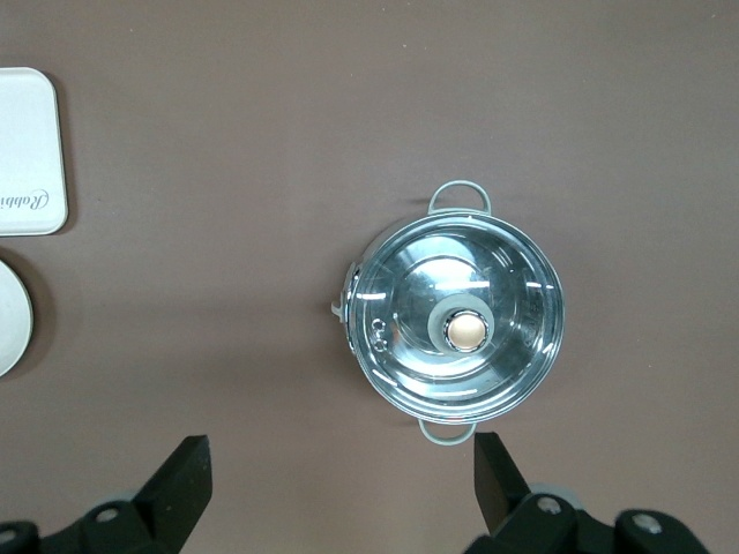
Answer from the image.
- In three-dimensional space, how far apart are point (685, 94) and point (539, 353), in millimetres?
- distance from point (685, 94) to point (539, 353) is roughly 418 millimetres
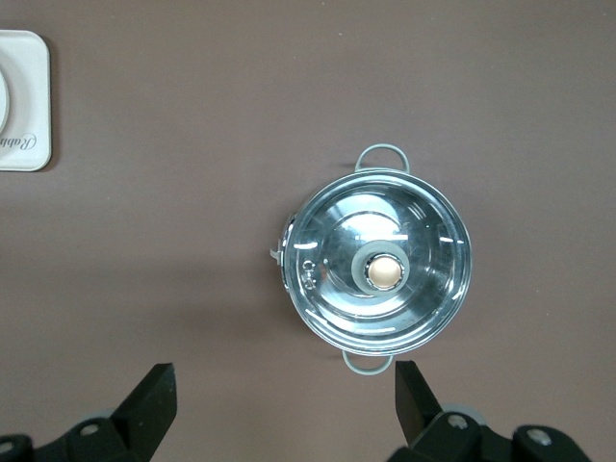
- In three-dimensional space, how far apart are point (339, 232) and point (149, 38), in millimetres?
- distance from point (339, 232) to point (149, 38) is roughly 434 millimetres
